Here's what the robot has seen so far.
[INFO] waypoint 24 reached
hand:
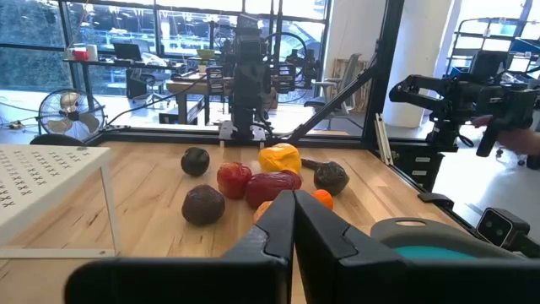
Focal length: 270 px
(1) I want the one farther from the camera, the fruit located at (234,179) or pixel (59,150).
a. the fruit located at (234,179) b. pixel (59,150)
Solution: a. the fruit located at (234,179)
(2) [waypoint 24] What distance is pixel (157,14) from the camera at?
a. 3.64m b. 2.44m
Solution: a. 3.64m
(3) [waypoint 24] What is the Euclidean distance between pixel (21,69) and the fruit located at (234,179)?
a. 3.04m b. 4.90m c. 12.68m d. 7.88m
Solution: b. 4.90m
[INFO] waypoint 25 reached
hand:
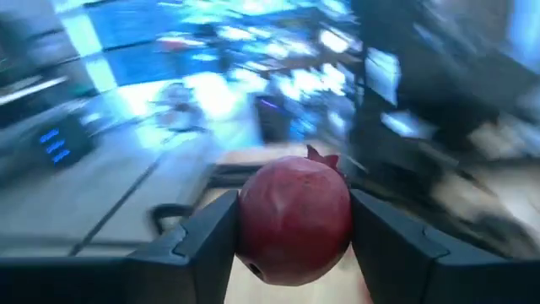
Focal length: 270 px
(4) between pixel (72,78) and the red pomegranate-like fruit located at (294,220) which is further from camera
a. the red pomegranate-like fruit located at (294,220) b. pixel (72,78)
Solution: b. pixel (72,78)
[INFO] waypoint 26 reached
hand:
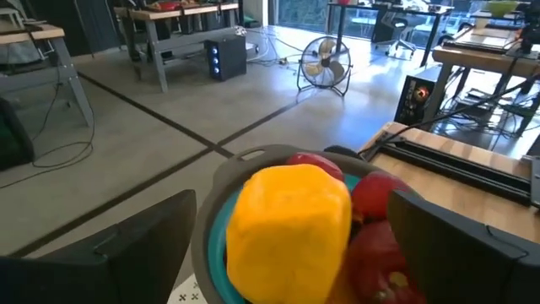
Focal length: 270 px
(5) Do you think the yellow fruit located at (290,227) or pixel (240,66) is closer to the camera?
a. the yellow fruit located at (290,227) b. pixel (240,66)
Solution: a. the yellow fruit located at (290,227)
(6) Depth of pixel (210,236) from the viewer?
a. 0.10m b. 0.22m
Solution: b. 0.22m
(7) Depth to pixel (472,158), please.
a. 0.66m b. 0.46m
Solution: a. 0.66m
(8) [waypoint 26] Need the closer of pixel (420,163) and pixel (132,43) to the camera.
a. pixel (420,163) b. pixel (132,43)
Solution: a. pixel (420,163)
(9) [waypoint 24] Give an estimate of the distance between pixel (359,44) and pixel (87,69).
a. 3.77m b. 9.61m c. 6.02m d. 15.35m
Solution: a. 3.77m
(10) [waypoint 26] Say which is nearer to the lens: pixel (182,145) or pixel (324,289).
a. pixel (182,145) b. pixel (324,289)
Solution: b. pixel (324,289)
